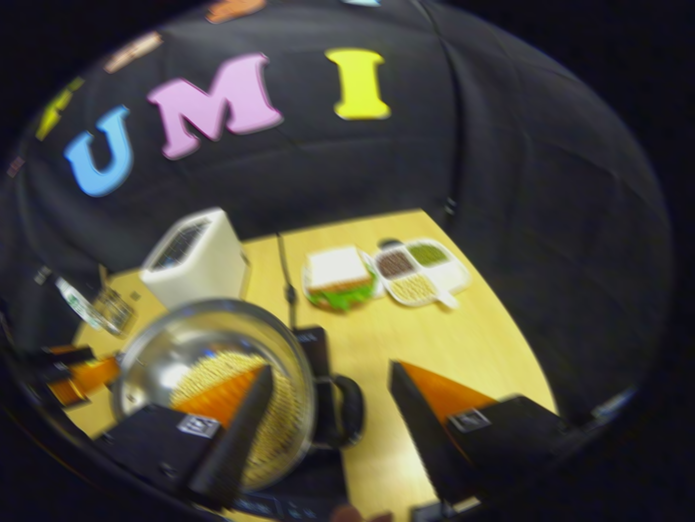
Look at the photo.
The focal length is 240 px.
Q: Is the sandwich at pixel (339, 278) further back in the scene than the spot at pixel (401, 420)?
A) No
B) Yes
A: B) Yes
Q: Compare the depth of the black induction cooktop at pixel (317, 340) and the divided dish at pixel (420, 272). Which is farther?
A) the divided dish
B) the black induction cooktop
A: A) the divided dish
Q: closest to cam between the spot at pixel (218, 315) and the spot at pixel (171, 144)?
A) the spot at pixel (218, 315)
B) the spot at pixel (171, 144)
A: A) the spot at pixel (218, 315)
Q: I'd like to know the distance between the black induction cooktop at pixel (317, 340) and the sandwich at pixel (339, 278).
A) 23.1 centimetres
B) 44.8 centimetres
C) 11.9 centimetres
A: C) 11.9 centimetres
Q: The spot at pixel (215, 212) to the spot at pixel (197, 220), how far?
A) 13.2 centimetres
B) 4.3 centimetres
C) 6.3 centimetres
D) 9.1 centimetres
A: B) 4.3 centimetres
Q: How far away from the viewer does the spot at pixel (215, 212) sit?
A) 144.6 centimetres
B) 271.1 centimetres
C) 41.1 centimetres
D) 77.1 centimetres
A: C) 41.1 centimetres
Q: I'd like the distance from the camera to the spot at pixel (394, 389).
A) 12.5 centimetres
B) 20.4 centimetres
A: A) 12.5 centimetres
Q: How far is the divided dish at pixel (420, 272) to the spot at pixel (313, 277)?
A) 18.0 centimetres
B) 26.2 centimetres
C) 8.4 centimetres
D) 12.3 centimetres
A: A) 18.0 centimetres
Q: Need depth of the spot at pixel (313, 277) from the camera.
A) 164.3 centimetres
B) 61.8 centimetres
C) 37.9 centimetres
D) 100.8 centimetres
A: C) 37.9 centimetres
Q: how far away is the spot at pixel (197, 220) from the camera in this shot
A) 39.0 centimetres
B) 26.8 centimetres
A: A) 39.0 centimetres
